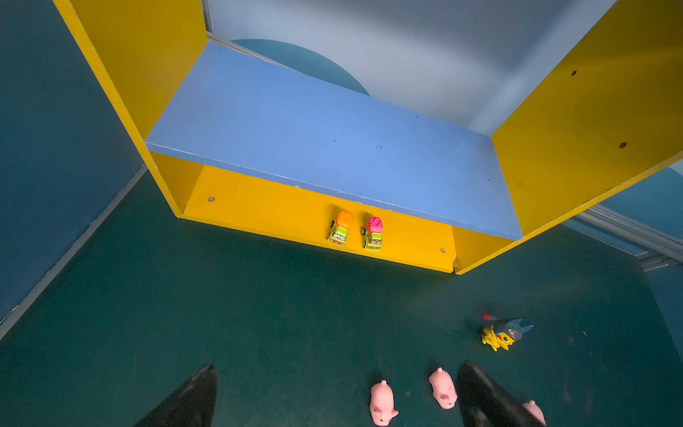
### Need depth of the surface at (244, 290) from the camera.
346 mm

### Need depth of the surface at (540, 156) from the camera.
331 mm

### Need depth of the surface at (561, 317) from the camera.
474 mm

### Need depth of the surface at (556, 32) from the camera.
356 mm

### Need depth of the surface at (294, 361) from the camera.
323 mm

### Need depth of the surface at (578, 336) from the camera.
465 mm

